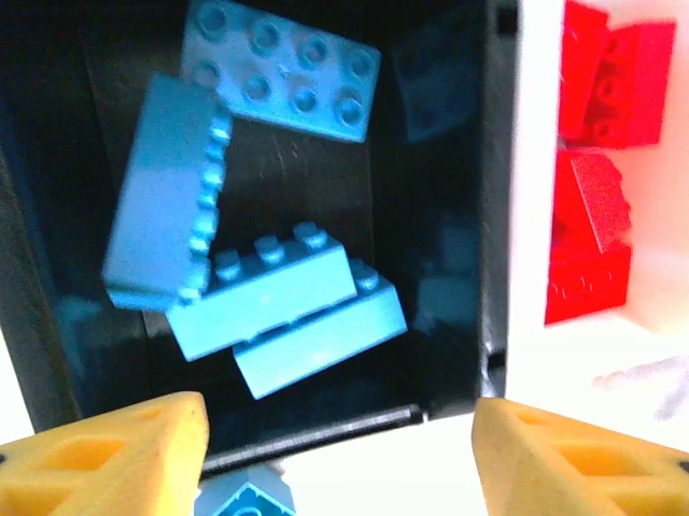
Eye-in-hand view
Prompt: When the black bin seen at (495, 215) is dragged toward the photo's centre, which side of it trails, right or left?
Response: right

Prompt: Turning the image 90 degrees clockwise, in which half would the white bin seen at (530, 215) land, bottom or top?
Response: bottom

